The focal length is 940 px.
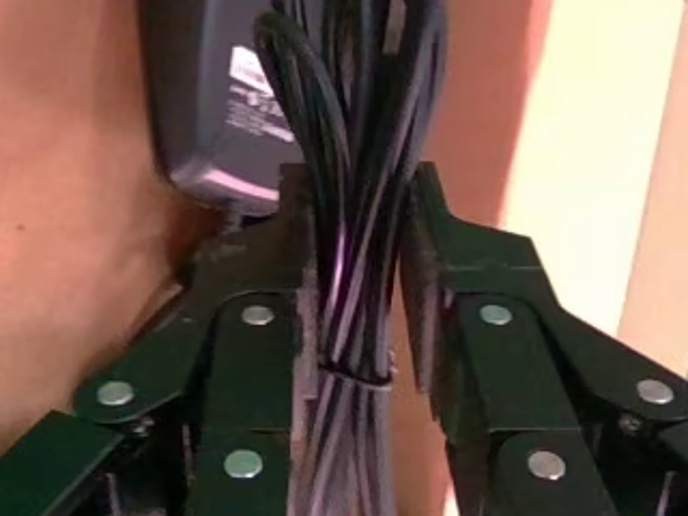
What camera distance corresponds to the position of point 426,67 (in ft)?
0.46

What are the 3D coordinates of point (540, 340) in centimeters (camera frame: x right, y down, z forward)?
(2.2, 0.9, 11.0)

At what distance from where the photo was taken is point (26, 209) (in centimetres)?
25.5

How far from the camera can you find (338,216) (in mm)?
141

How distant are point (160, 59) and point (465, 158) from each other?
107 mm

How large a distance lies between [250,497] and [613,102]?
1.122 ft

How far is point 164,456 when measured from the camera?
0.339 ft

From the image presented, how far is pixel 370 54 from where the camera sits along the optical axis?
0.14 metres

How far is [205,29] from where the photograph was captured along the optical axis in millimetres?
248

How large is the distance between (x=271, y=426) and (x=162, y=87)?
0.18 m

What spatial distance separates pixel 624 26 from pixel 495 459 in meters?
0.33

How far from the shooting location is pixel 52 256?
26.2cm

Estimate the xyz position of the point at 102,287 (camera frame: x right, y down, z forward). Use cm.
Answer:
(-7.1, 0.8, 27.3)

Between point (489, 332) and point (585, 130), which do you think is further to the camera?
point (585, 130)

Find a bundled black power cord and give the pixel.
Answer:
[360,117]

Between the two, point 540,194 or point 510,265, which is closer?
point 510,265

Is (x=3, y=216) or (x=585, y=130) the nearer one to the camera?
(x=3, y=216)

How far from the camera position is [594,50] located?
37.2 centimetres
